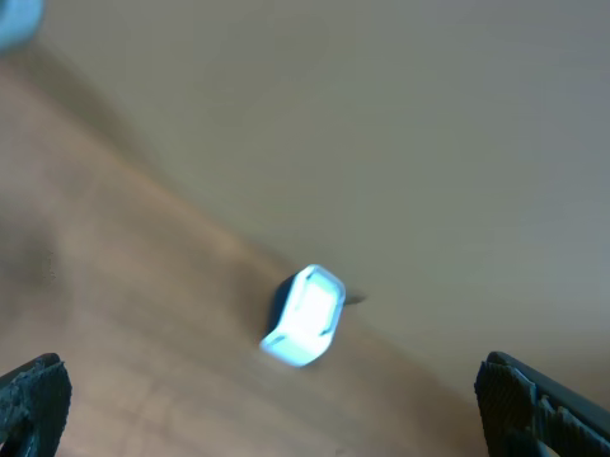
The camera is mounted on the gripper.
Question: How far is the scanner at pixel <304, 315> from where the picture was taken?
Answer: 0.609 m.

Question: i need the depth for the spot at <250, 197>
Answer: 0.639 m.

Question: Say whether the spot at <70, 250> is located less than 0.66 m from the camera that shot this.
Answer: Yes.

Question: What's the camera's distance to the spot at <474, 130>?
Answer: 0.519 m.

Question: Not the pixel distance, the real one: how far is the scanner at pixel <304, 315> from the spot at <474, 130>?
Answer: 0.336 m.

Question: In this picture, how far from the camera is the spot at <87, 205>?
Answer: 0.531 m.

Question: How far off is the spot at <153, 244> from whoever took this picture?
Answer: 0.574 m.

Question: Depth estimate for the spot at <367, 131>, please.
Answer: 0.540 m.

